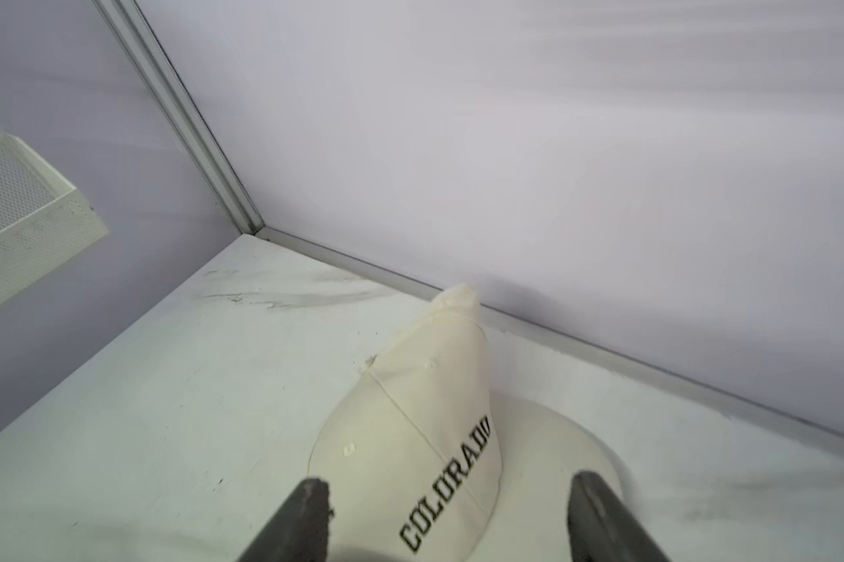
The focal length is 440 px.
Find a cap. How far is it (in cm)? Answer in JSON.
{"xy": [446, 462], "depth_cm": 25.4}
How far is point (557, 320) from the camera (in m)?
0.394
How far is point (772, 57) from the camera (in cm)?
19.6
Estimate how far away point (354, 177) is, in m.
0.454
